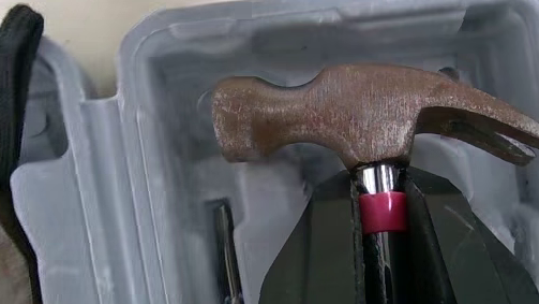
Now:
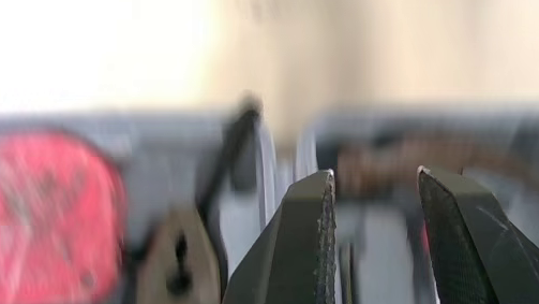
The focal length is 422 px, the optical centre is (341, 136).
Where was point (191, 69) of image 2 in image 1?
out of view
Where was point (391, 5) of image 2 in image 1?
out of view
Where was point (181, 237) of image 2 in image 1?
out of view
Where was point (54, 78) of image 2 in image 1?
out of view
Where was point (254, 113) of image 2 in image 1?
[26, 27]
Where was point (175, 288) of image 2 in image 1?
out of view
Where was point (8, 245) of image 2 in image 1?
out of view
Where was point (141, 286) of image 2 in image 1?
out of view
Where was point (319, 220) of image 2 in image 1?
on the gripper
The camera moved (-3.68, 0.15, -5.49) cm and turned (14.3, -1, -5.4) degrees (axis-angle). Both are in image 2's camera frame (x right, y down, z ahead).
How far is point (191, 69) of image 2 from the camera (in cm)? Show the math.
In image 1: out of view, so can't triangulate
Estimated depth ≈ 17.2 cm
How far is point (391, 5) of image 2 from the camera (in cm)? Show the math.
In image 1: out of view, so can't triangulate
Estimated depth ≈ 19.7 cm
